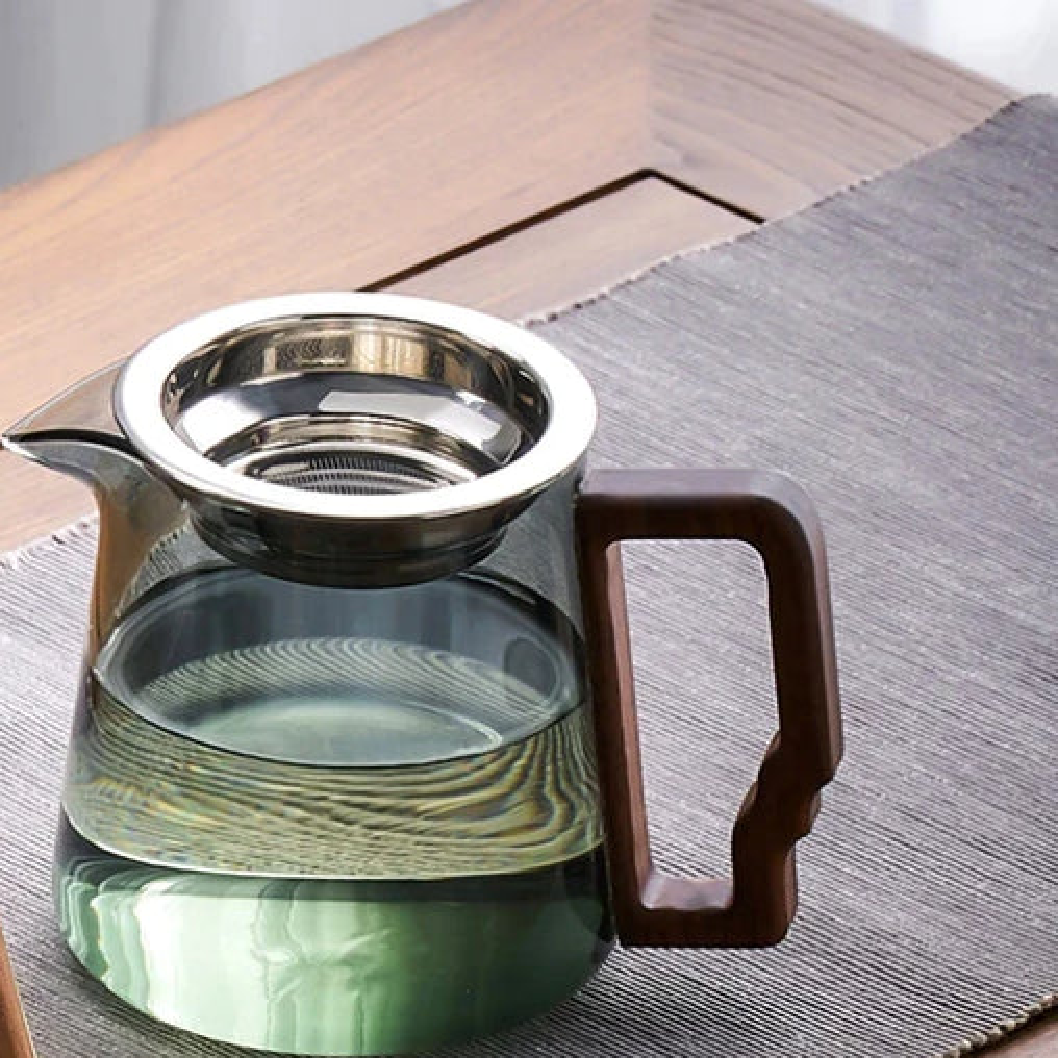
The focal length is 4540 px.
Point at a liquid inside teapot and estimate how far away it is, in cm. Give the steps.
Location: (336, 811)
Edges: (65, 811), (598, 815)
Size in the image = √((598 − 65)² + (815 − 811)²) = 533 px
True size ≈ 9.9 cm
Depth = focal length × true size / size in the image = 4540 × 9.9 / 533 = 84.3 cm
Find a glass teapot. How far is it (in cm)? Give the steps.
Location: (386, 682)
Edges: (217, 313), (536, 1006)
Size in the image = √((536 − 217)² + (1006 − 313)²) = 763 px
True size ≈ 14.3 cm
Depth = focal length × true size / size in the image = 4540 × 14.3 / 763 = 85.1 cm
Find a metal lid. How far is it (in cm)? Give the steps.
Location: (353, 432)
Edges: (119, 423), (590, 440)
Size in the image = √((590 − 119)² + (440 − 423)²) = 471 px
True size ≈ 8.9 cm
Depth = focal length × true size / size in the image = 4540 × 8.9 / 471 = 85.8 cm
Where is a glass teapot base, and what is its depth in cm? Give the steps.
Location: (332, 948)
Edges: (65, 936), (602, 956)
Size in the image = √((602 − 65)² + (956 − 936)²) = 537 px
True size ≈ 10.2 cm
Depth = focal length × true size / size in the image = 4540 × 10.2 / 537 = 86.2 cm
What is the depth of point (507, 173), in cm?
117.4
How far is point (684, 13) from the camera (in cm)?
125.3
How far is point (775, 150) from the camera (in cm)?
120.0
